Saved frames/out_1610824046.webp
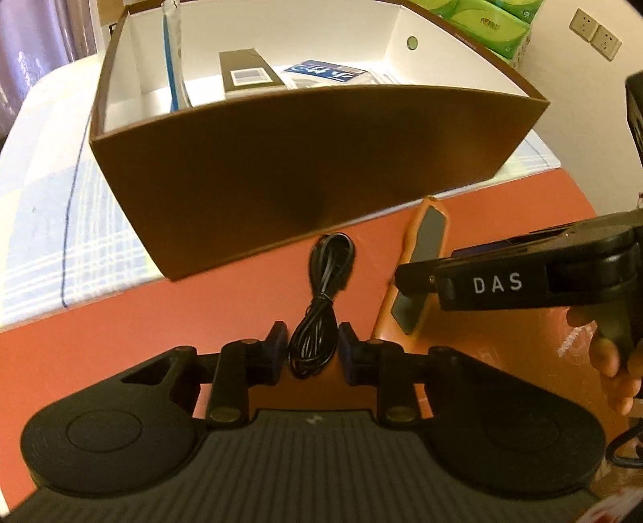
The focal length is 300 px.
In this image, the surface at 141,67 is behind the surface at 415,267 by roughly 7.4 cm.
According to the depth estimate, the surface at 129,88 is 17.3 cm from the camera.
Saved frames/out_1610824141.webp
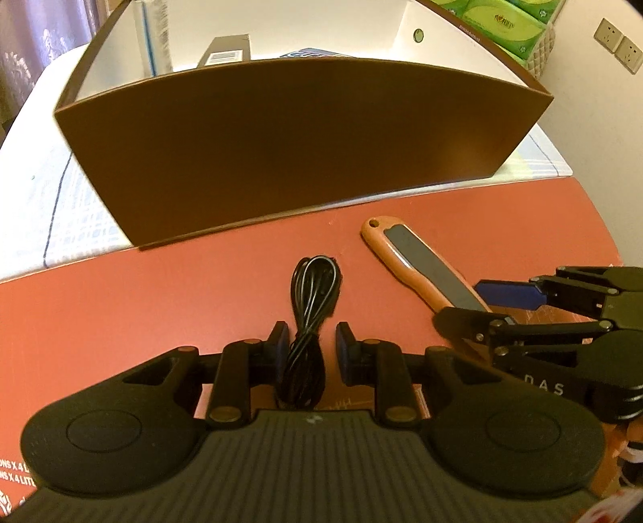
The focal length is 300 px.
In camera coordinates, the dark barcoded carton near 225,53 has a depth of 16.5 cm.
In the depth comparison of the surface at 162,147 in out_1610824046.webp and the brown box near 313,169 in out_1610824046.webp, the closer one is the surface at 162,147 in out_1610824046.webp.
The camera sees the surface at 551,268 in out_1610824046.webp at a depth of 7.5 cm.
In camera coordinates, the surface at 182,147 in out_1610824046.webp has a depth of 10.0 cm.
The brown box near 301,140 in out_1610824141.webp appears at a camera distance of 15.0 cm.
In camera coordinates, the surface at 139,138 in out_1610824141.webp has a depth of 10.8 cm.
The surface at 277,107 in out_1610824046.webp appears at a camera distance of 10.4 cm.
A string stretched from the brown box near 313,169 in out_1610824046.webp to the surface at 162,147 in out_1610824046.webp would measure 7.8 cm.
